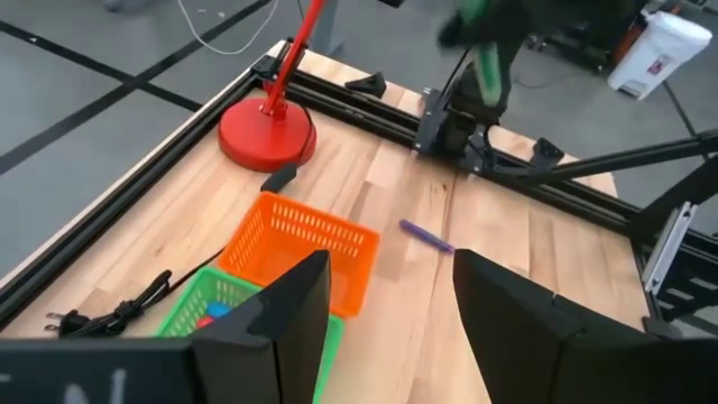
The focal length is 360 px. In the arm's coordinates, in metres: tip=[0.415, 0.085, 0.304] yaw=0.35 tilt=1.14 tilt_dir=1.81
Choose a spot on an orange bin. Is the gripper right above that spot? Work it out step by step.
Orange bin: pixel (285, 229)
Where the gripper would land: below the picture
Error right in the picture ≈ -0.043 m
Error up in the picture ≈ 0.239 m
Picture right, in the arm's axes = (cos(yaw), sin(yaw)) = (cos(0.35), sin(0.35)) = (0.939, 0.343)
Picture up, in the arm's axes = (-sin(yaw), cos(yaw)) = (-0.343, 0.939)
Move = error right × picture right + error up × picture up = -0.043 × (0.939, 0.343) + 0.239 × (-0.343, 0.939) = (-0.122, 0.210) m
Target = tip + move = (0.415, 0.085) + (-0.122, 0.210) = (0.293, 0.295) m
Length of the move = √((-0.122)² + 0.210²) = 0.243 m
Lined up (within 0.02 m)? 0.243 ≥ 0.02, so no
